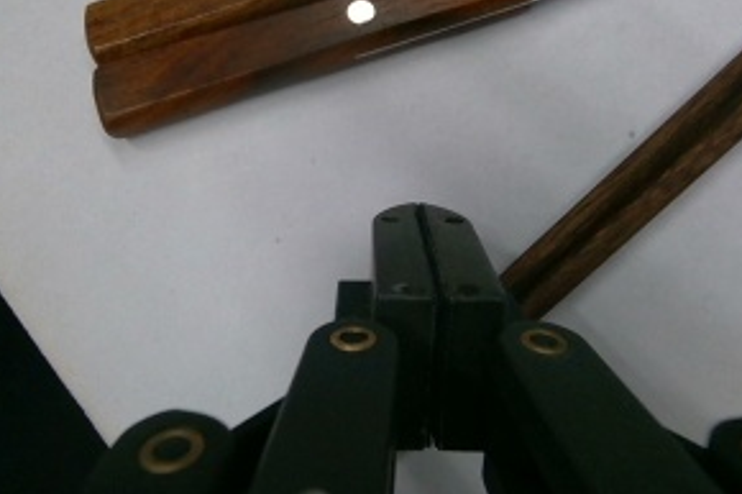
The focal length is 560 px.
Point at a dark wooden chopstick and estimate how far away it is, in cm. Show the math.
Position in the image: (715, 119)
Edge pixels: (698, 93), (739, 139)
Span in the image = sqrt((739 - 698)^2 + (139 - 93)^2) = 62 px
True span: about 1.2 cm
Distance from the camera = focal length * true span / span in the image = 560 * 1.2 / 62 = 10.8 cm
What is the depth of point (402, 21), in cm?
11.6
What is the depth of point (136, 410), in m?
0.110
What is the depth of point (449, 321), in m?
0.072
